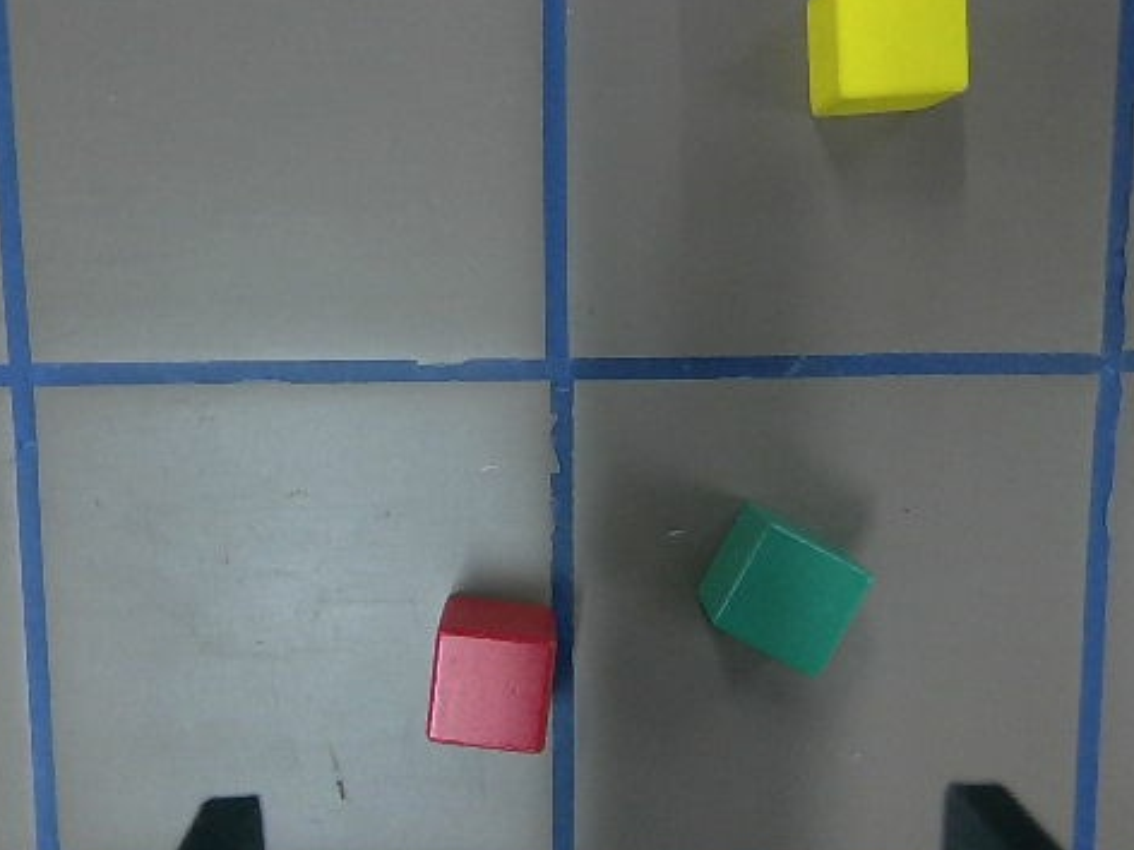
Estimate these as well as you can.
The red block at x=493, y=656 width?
2 inches.
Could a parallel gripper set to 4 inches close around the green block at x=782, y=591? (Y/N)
Y.
